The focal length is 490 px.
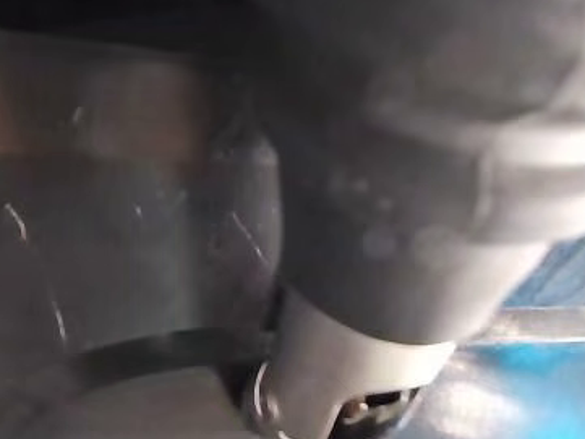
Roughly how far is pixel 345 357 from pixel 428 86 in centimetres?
3.7

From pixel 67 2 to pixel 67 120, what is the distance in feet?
0.11

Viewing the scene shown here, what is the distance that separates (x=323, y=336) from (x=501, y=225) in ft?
0.09

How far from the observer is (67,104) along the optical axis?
0.12 m

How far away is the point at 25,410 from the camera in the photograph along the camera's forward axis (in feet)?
0.26

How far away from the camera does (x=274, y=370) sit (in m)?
0.08

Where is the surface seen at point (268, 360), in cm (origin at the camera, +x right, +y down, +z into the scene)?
(-0.5, 2.5, 8.7)

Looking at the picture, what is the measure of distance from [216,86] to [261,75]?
52 millimetres

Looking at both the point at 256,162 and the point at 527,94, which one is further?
the point at 256,162

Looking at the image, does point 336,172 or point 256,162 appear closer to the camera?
point 336,172

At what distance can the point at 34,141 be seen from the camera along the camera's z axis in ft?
0.36

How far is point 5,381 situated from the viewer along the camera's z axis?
3.07 inches

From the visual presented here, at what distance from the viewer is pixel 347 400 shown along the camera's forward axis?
2.84 inches

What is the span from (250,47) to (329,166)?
0.048 feet

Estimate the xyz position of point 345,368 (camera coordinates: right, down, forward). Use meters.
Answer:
(0.007, 0.020, 0.068)

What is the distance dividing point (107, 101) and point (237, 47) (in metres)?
0.04

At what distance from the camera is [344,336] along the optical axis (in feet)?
0.21

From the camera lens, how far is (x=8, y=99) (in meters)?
0.11

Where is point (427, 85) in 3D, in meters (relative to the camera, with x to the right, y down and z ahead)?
(0.012, -0.012, 0.045)

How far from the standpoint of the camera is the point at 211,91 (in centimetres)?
9.9
